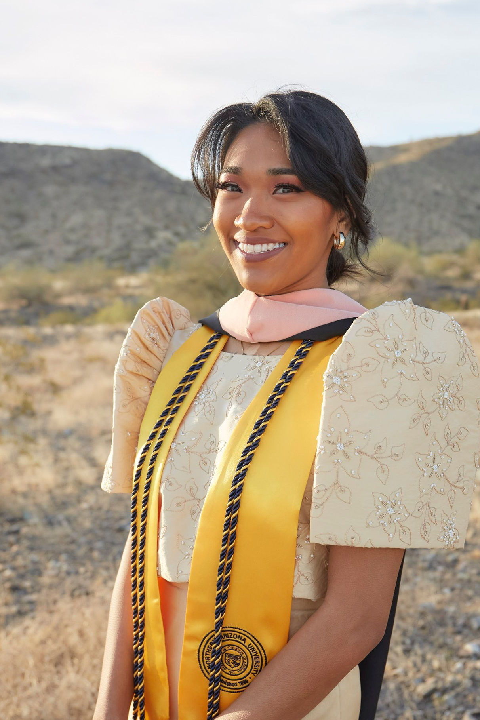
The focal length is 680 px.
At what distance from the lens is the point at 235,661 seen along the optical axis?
1.23 metres

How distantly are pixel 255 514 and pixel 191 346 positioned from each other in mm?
463

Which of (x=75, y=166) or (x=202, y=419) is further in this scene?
(x=75, y=166)

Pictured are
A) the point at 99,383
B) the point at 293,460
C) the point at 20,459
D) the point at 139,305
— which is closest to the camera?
the point at 293,460

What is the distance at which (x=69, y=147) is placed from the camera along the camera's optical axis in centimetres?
6154

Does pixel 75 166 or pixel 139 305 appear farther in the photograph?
pixel 75 166

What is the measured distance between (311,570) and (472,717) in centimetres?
239

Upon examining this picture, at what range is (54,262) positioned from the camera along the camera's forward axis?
45.7 m

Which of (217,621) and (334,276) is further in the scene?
(334,276)

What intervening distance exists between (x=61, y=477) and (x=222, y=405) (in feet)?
19.5

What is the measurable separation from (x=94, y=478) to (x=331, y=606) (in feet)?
19.6

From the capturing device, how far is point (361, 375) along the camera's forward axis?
3.76 feet

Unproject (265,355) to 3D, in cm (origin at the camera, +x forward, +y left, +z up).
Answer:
(140, -5, 1)

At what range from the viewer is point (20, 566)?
4957 mm

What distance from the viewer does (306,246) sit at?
1.35m

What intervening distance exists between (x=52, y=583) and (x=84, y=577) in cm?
22

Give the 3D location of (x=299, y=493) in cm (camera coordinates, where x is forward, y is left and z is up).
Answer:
(117, -10, -23)

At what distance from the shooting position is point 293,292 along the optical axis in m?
1.40

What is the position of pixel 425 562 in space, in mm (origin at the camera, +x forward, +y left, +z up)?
(4799, -1330, -1449)

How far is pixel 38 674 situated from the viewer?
3186mm

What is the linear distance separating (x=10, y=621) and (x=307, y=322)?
350 cm

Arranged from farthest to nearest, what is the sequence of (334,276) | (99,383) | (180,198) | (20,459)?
(180,198), (99,383), (20,459), (334,276)

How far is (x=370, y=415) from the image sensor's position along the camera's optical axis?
1.14 m
